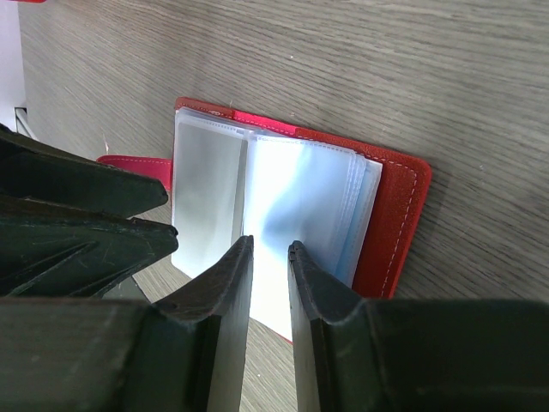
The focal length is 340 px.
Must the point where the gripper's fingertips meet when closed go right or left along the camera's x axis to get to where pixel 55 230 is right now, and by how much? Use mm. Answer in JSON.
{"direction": "left", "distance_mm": 85}

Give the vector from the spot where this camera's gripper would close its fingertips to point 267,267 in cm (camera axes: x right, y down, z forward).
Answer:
(-0.1, 1.1, 1.1)

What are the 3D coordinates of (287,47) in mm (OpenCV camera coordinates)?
(5, -67, 142)

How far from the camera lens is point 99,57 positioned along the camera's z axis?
0.284 m

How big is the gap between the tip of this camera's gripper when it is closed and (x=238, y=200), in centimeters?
2.9

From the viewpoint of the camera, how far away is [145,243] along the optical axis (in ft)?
0.505

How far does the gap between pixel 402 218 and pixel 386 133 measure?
0.030 metres

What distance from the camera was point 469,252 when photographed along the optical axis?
0.343 feet

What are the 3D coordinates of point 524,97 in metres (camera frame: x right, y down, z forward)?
(0.067, -0.029, 0.089)

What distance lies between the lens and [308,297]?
0.270 ft

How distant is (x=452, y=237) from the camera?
0.108 metres

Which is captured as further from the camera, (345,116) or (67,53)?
(67,53)

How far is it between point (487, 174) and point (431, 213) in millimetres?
20

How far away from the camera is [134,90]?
249 millimetres

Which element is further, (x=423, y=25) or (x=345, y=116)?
(x=345, y=116)

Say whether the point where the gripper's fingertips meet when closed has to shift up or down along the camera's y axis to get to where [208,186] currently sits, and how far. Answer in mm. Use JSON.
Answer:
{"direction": "up", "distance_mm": 28}

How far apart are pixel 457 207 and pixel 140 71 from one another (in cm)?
22.5

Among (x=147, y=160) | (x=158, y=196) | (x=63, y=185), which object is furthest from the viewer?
(x=147, y=160)

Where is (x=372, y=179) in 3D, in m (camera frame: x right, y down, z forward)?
(0.034, -0.009, 0.117)

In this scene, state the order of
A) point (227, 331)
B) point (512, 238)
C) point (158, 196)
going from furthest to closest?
1. point (158, 196)
2. point (512, 238)
3. point (227, 331)

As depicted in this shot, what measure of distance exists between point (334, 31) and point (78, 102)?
1.030 feet

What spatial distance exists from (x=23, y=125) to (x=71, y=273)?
53.6 cm

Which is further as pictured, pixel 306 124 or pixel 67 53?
pixel 67 53

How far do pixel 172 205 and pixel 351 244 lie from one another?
117mm

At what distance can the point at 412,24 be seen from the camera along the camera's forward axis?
10.6 cm

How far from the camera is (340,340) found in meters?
0.046

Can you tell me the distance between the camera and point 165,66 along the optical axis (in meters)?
0.213
